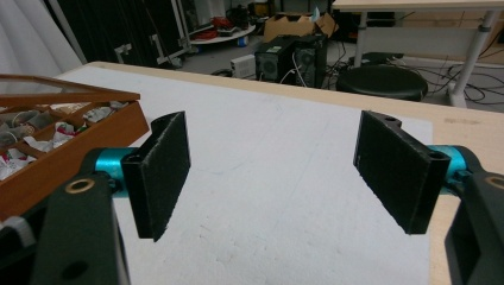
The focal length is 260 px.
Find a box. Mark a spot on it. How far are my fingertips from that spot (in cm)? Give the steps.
Where the fingertips would meet: pixel (272, 157), depth ≈ 11.2 cm
Box: pixel (291, 23), depth ≈ 259.4 cm
Ahead = object depth - fingertip depth = 259.4 - 11.2 = 248.2 cm
Right of the fingertips ≈ 39.3 cm
Down from the fingertips ≈ -120.4 cm
Distance = √(ahead² + right² + down²) = √(248.2² + 39.3² + (-120.4)²) = 278.6 cm
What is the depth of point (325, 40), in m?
1.883
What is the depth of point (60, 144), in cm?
30.2
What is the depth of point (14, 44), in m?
1.454
